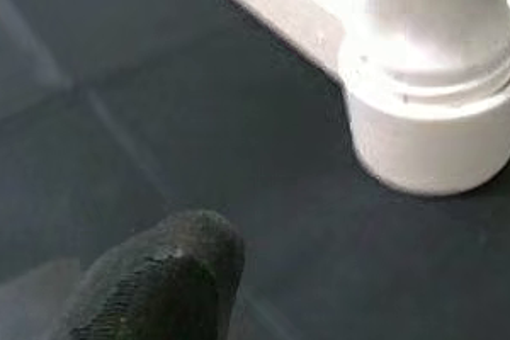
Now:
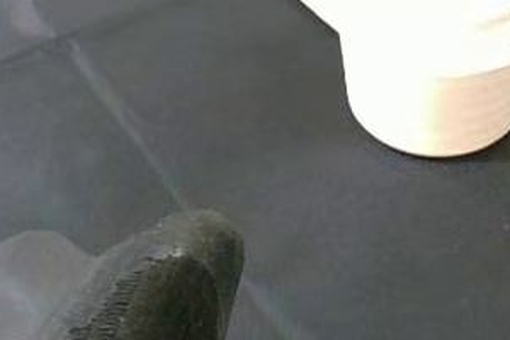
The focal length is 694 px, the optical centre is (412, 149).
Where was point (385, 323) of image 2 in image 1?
[378, 332]
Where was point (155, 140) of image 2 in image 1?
[168, 176]
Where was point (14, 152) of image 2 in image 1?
[40, 191]
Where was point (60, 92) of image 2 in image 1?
[81, 137]
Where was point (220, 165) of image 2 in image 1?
[227, 197]
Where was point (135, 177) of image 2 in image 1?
[150, 210]
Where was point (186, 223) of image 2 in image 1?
on the gripper
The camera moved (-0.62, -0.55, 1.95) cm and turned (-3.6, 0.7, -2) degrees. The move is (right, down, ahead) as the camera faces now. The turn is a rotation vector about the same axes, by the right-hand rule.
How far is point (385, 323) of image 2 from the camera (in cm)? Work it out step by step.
Match in image 1: (378, 332)
Lens distortion: small
With the camera's turn undone = (378, 332) rotated by (3.6, -0.7, 2) degrees = (365, 285)
Disparity in y = 285 - 323 = -38 px
Pixels from centre = 285 - 149 = 136 px
Depth = (focal length · move down - pixels from centre · move ahead) / disparity = (694 · (-0.55) - 136 · 1.95) / (-38) = (-381.7 - 265.2) / (-38) = -646.9 / (-38) = 17.0 cm
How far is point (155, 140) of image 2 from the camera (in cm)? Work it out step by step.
Match in image 1: (168, 176)
Lens distortion: small
With the camera's turn undone = (168, 176) rotated by (3.6, -0.7, 2) degrees = (158, 124)
Disparity in y = 124 - 140 = -16 px
Pixels from centre = 124 - 149 = -25 px
Depth = (focal length · move down - pixels from centre · move ahead) / disparity = (694 · (-0.55) - (-25) · 1.95) / (-16) = (-381.7 - (-48.75)) / (-16) = -332.95 / (-16) = 20.8 cm
